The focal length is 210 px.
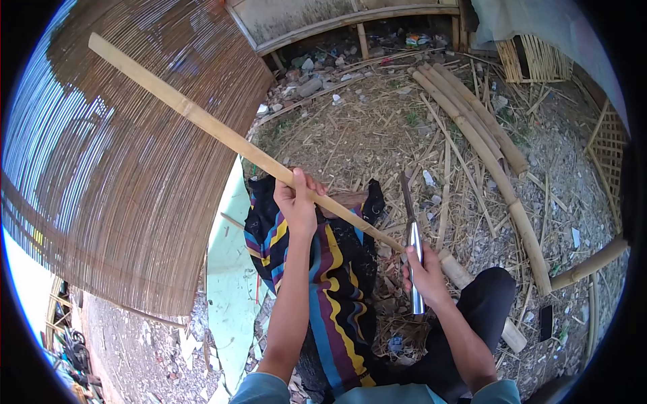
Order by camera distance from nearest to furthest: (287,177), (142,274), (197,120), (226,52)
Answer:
(197,120), (287,177), (142,274), (226,52)

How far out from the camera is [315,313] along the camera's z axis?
363mm

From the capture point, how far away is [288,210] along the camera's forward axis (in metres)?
0.33

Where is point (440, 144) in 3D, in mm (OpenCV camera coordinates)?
(671, -272, 989)

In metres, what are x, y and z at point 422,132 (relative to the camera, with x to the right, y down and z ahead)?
(0.592, -0.352, 1.046)

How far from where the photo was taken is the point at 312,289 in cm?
39.2

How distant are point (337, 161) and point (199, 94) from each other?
0.96 meters

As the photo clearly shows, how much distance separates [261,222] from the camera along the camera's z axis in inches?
43.82

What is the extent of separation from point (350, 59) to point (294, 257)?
83.65 inches

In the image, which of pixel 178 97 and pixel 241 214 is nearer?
pixel 178 97

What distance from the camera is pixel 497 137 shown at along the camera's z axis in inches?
31.11

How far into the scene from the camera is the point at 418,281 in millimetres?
291

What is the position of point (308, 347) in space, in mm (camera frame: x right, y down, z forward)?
(-23, 317, 340)

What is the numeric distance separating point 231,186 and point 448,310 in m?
1.42

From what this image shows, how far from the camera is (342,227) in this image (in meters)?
0.93

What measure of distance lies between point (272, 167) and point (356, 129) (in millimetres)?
1022

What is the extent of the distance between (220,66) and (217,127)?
1.28m

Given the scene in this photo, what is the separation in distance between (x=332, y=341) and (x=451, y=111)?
126.8 centimetres

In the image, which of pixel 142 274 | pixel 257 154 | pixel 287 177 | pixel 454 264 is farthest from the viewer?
pixel 142 274

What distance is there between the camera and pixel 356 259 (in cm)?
79.9

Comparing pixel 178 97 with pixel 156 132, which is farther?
pixel 156 132

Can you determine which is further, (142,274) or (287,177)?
(142,274)

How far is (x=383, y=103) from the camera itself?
1.26 metres
